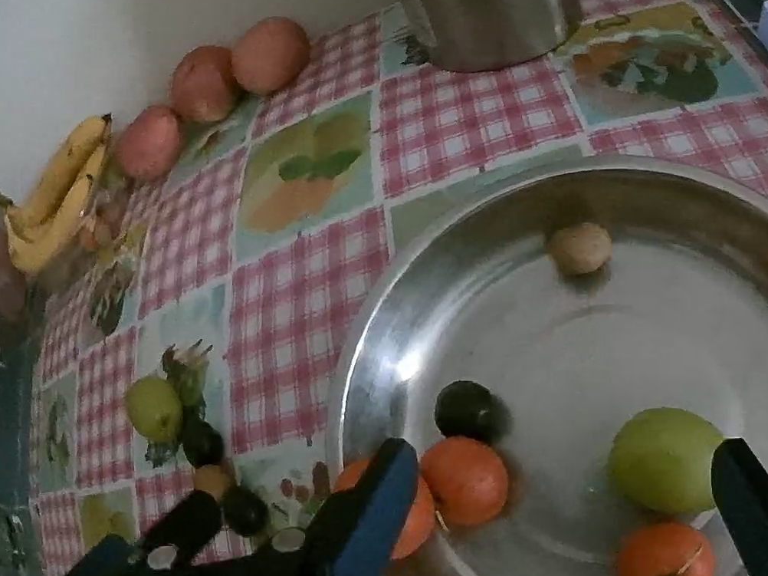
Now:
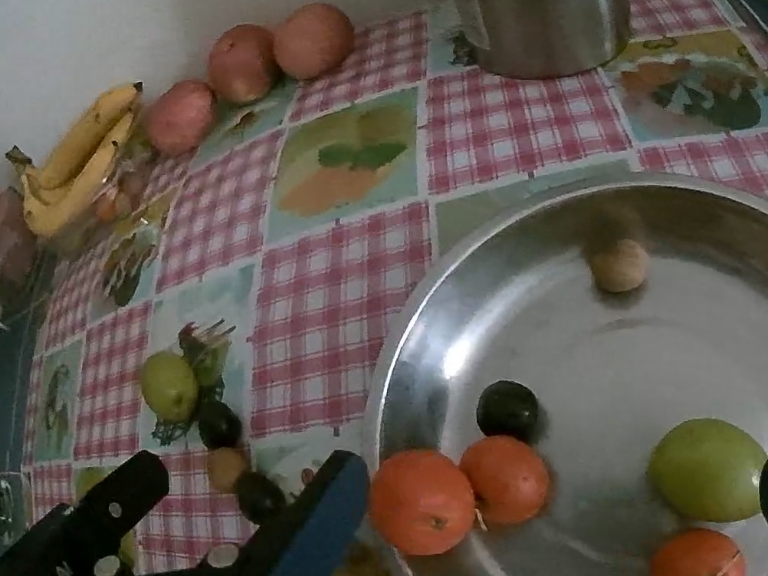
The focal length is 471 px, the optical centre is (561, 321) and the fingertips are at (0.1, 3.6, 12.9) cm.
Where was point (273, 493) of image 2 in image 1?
[257, 505]
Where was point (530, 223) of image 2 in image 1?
[477, 219]
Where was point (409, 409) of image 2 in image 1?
[371, 415]
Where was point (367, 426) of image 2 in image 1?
[330, 435]
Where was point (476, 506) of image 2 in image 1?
[436, 508]
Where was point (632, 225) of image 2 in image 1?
[586, 211]
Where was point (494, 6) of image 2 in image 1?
[439, 3]
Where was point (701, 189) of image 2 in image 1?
[651, 168]
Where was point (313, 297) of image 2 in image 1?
[281, 311]
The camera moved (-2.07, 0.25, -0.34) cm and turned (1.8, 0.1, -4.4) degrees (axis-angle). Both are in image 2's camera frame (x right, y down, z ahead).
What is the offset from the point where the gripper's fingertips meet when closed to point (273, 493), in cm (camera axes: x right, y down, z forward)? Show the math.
Match in image 1: (257, 505)
Lens distortion: too large to triangulate
Estimated depth ~ 19.0 cm
Right of the camera ~ -14.2 cm
Down from the camera ~ 8.5 cm
Offset = (right, down, depth) - fingertips = (-14.2, 8.5, 19.0) - (0.1, 3.6, 12.9) = (-14.3, 4.9, 6.1) cm
Between the fingers? no
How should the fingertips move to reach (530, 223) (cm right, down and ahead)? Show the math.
Match in image 1: (477, 219)
Lens distortion: small
Without the rotation = (477, 219) rotated by (-1.8, -0.1, 4.4) degrees = (484, 228)
Disparity in x = 484 - 530 = -46 px
Pixels from centre = 484 - 561 = -77 px
Depth = (focal length * move right - pixels from centre * move ahead) / disparity = (471 * (-2.07) - (-77) * (-0.34)) / (-46) = (-974.97 - 26.18) / (-46) = -1001.15 / (-46) = 21.8 cm
Right of the camera = (x - centre x) * depth / focal length = (530 - 561) * 21.8 / 471 = -1.4 cm
Down from the camera = (y - centre y) * depth / focal length = (223 - 321) * 21.8 / 471 = -4.5 cm
Offset = (right, down, depth) - fingertips = (-1.4, -4.5, 21.8) - (0.1, 3.6, 12.9) = (-1.5, -8.1, 8.9) cm
Between the fingers? no
